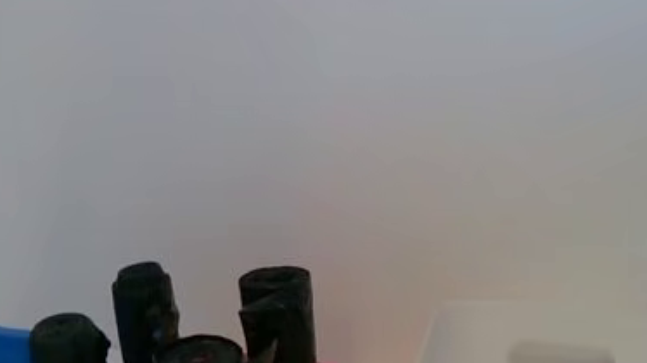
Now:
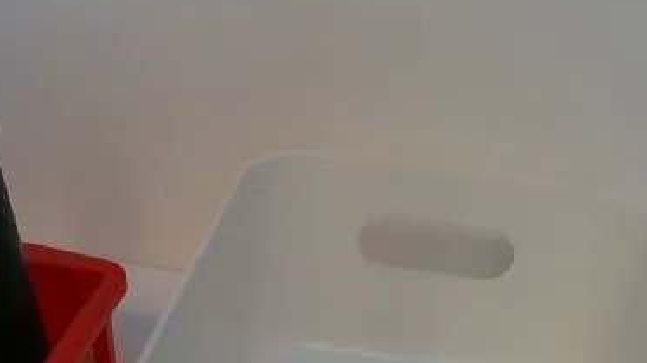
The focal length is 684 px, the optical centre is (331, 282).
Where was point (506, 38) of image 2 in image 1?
[597, 227]
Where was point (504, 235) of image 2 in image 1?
[608, 352]
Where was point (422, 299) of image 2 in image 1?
out of view
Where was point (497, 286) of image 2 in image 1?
out of view
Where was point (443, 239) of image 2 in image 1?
[566, 356]
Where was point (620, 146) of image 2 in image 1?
out of view
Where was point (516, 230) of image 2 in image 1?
[616, 348]
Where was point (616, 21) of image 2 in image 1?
out of view
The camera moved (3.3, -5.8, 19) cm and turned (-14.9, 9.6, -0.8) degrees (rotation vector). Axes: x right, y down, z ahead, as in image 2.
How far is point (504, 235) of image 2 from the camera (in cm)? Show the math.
Match in image 1: (608, 352)
Lens distortion: small
With the camera's turn undone = (608, 352) rotated by (14.9, -9.6, 0.8) degrees = (483, 176)
Disparity in y = 176 − 235 = -59 px
Pixels from centre = 176 − 282 = -106 px
Depth = (focal length × move down − pixels from centre × move ahead) ÷ disparity = (684 × (-5.8) − (-106) × 19) ÷ (-59) = (-3967.2 − (-2014)) ÷ (-59) = -1953.2 ÷ (-59) = 33.1 cm
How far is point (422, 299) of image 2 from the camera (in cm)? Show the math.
Match in image 1: out of view, so can't triangulate
Depth ≈ 36.0 cm
